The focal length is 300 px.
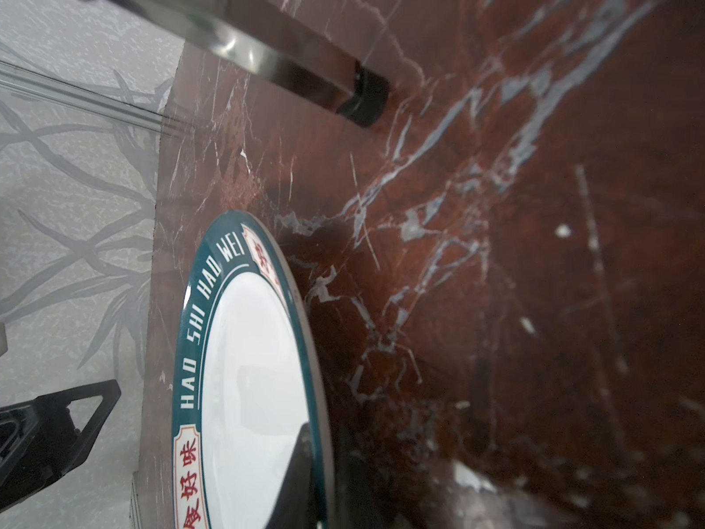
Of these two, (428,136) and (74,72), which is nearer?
(428,136)

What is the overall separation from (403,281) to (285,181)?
0.300ft

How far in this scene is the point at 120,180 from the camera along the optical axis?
2.001 ft

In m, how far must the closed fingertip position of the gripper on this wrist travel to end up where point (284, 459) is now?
0.042

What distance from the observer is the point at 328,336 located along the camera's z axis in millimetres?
115

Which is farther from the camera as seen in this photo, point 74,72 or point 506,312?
point 74,72

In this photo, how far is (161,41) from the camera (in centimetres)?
47.5

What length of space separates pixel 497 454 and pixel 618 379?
0.090 ft

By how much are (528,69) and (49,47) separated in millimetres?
755

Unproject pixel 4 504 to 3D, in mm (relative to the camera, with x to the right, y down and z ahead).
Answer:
(-249, 160, 186)

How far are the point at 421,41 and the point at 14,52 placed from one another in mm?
775

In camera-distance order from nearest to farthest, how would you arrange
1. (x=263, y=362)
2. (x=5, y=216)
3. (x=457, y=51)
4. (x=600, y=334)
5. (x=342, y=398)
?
1. (x=600, y=334)
2. (x=457, y=51)
3. (x=342, y=398)
4. (x=263, y=362)
5. (x=5, y=216)

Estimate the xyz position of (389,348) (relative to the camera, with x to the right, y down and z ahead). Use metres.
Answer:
(0.011, 0.024, 0.092)

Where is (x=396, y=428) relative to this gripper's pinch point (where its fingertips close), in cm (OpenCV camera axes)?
(2.1, -0.6, -0.6)

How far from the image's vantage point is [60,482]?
1.654 ft

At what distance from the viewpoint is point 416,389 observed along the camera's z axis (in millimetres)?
84

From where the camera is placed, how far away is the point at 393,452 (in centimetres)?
8.8

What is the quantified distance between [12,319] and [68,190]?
0.249 meters

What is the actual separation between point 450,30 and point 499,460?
0.330ft

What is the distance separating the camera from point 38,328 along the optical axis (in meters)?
0.503

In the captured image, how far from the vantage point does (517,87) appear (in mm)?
71

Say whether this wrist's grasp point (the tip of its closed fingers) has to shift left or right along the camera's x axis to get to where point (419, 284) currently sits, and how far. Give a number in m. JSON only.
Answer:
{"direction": "right", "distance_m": 0.028}

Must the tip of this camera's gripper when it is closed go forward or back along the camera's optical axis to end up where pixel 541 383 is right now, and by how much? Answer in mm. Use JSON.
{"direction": "back", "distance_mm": 32}

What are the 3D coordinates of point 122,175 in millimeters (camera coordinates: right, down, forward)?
(-514, -184, 612)

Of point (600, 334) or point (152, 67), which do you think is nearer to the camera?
point (600, 334)

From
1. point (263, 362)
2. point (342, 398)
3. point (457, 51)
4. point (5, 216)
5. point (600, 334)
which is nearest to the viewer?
point (600, 334)

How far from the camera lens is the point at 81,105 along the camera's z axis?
0.560 m
